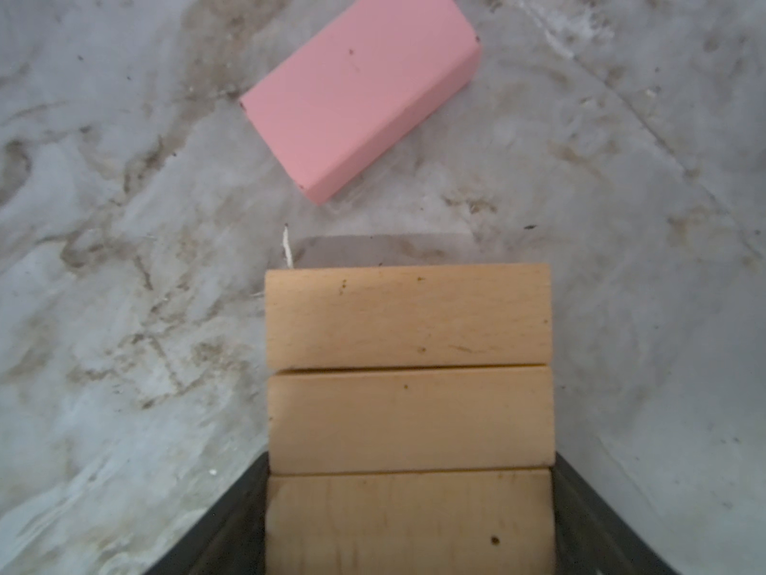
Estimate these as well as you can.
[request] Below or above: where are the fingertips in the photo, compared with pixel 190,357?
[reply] Below.
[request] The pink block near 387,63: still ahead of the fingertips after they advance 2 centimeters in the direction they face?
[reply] Yes.
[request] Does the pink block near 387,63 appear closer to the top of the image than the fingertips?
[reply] Yes.
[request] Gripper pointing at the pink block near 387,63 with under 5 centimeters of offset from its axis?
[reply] No.
